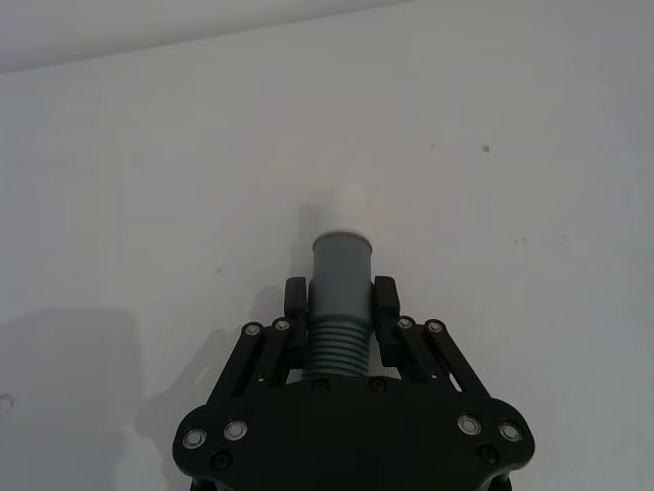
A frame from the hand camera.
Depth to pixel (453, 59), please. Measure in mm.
Approximately 271 mm.
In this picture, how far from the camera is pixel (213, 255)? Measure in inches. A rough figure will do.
Approximately 8 in.
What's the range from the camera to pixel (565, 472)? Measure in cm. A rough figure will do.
Approximately 14 cm.
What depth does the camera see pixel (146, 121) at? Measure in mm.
Approximately 251 mm.
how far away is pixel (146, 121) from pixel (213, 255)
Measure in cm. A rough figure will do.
Approximately 11 cm.
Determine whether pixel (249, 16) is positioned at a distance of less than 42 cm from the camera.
Yep.
